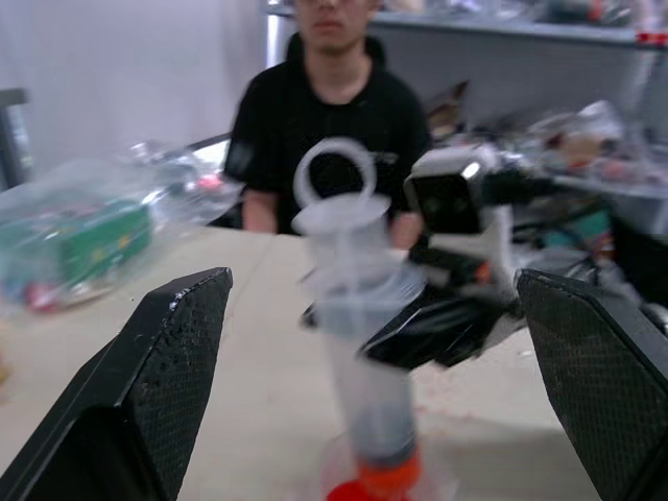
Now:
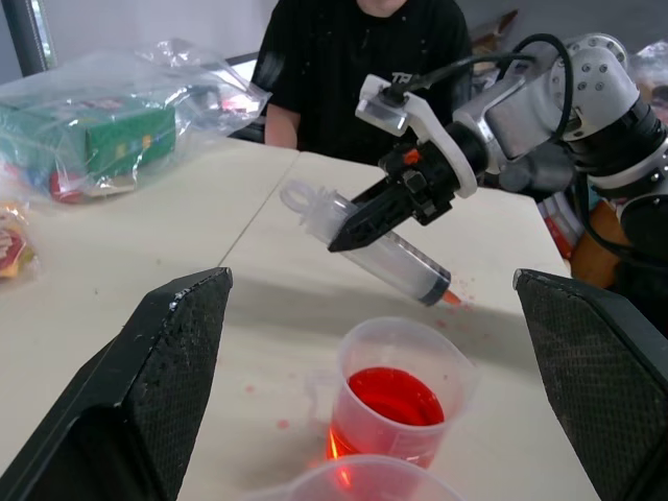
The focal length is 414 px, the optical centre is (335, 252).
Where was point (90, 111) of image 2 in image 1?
[68, 220]
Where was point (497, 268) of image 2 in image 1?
hidden
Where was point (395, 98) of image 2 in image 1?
moved
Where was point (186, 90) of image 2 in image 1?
[161, 190]
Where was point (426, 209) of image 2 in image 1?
moved
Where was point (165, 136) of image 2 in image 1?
[141, 235]
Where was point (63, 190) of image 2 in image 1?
[39, 302]
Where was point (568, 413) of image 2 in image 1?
on the gripper
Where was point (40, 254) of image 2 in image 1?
[14, 373]
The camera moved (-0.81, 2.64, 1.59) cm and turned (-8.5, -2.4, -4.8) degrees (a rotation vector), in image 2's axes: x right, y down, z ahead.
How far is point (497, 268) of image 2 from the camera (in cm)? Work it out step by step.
In image 1: hidden, so can't triangulate
Estimated depth ≈ 47.0 cm
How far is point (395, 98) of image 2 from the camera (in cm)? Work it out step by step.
In image 1: it moved, so can't triangulate
Estimated depth ≈ 27.0 cm
